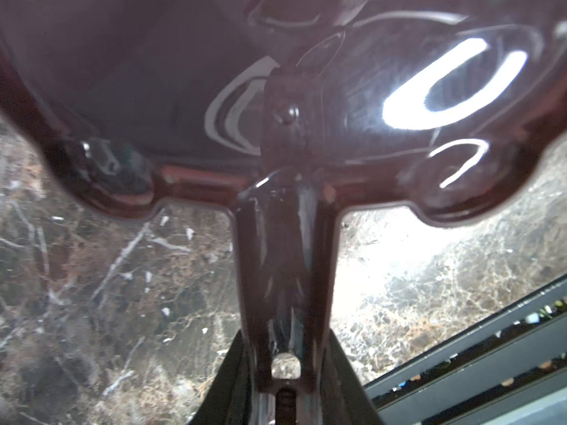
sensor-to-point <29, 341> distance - 24.5 cm
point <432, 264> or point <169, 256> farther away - point <169, 256>
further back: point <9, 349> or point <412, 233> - point <9, 349>
